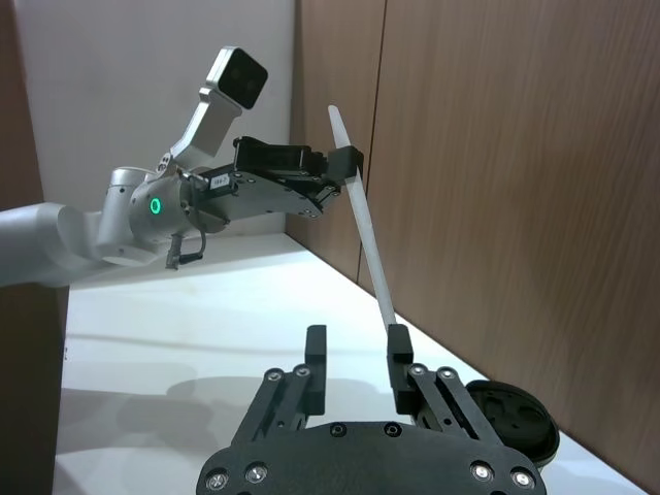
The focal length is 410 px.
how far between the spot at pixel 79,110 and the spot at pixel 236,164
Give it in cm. 75.0 centimetres.
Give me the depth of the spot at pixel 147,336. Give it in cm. 61.2 centimetres.
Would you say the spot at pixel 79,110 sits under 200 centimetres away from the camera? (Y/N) Y.
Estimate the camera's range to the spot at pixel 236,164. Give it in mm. 255 millimetres.
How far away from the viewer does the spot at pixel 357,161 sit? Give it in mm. 260 millimetres.
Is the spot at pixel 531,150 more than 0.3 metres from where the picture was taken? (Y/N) Y.
